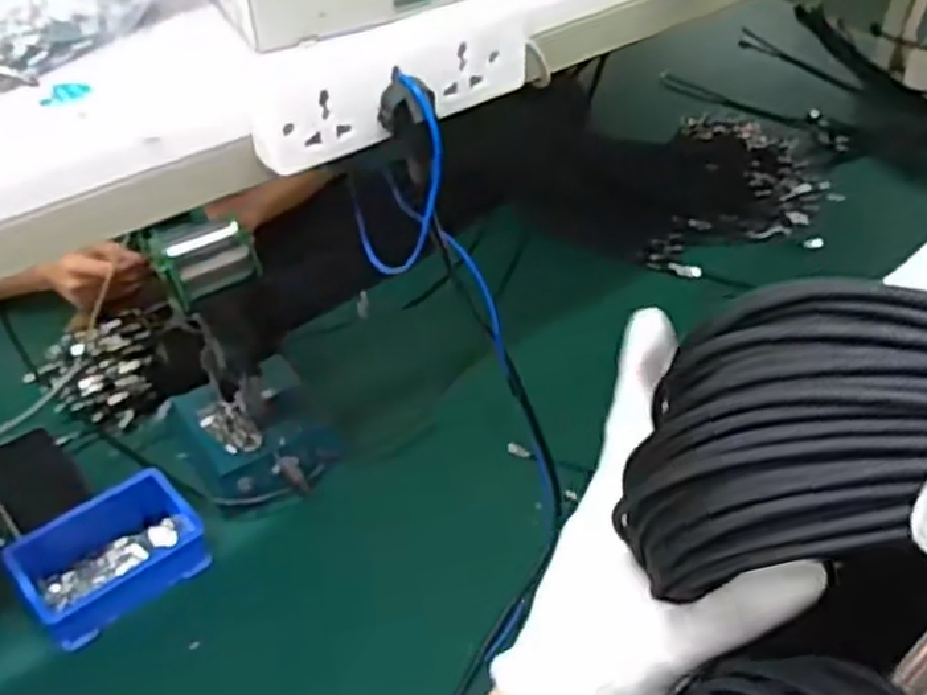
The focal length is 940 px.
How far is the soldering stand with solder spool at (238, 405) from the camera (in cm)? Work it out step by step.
Opposite edges: (168, 223), (277, 499)
Actual span ≈ 28.1 cm
Span in pixels = sqrt((277 - 168)^2 + (499 - 223)^2) = 297 px
Depth = focal length * actual span / span in pixels = 940 * 28.1 / 297 = 88.9 cm
